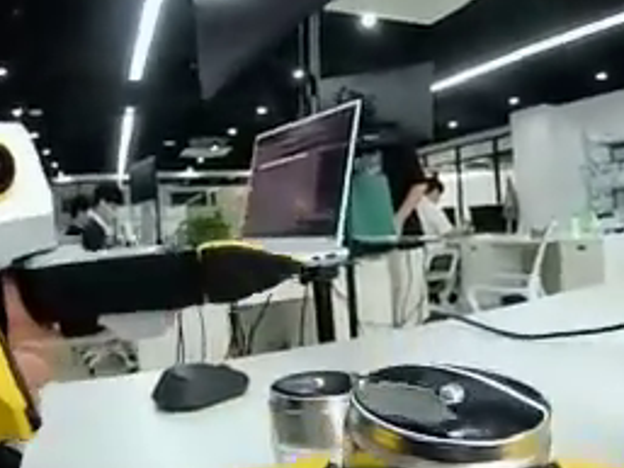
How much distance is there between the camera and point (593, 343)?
0.53 m

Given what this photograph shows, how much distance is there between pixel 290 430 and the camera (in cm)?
19.6

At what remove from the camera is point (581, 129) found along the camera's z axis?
506.6cm

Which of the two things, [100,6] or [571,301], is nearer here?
[571,301]

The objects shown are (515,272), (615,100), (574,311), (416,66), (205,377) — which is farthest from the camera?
(615,100)

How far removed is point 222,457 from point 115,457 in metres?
0.09

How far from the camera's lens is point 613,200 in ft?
15.81

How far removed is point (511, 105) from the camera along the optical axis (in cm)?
540.1

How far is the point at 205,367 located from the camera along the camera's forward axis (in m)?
0.50

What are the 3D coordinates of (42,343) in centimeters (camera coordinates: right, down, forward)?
(-13.1, 5.0, 21.6)

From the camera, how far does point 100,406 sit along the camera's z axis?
0.46 meters

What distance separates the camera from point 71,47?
4.35 meters

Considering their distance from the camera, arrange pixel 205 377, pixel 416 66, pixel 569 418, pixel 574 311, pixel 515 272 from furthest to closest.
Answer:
pixel 515 272, pixel 416 66, pixel 574 311, pixel 205 377, pixel 569 418

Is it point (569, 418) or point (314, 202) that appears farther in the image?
point (314, 202)

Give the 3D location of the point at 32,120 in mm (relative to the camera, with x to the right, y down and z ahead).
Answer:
(-3602, -1370, 5670)

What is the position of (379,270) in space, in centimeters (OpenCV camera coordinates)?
(30.9, 16.6, 232.7)

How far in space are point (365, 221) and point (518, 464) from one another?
6.232ft

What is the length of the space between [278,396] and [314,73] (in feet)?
2.72

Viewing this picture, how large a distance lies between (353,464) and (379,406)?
14 mm

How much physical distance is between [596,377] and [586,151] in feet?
17.92

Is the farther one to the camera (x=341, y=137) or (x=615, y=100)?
(x=615, y=100)

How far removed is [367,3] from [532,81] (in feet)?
8.73

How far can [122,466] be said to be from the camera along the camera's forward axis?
0.32 metres
